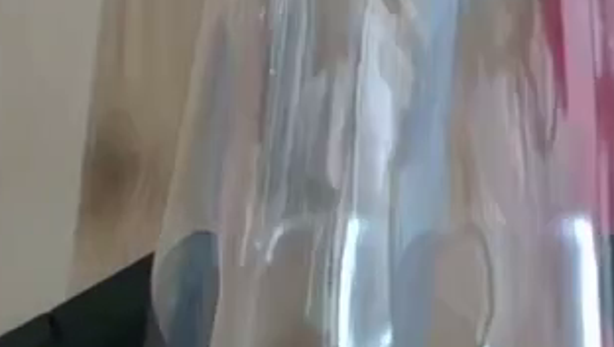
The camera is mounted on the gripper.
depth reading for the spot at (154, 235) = 16.7cm
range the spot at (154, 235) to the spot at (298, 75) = 6.5cm
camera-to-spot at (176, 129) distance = 17.8cm
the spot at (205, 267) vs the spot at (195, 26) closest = The spot at (205, 267)
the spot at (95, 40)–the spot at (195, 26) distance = 2.9cm
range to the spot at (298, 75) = 12.6cm
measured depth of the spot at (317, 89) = 12.6cm
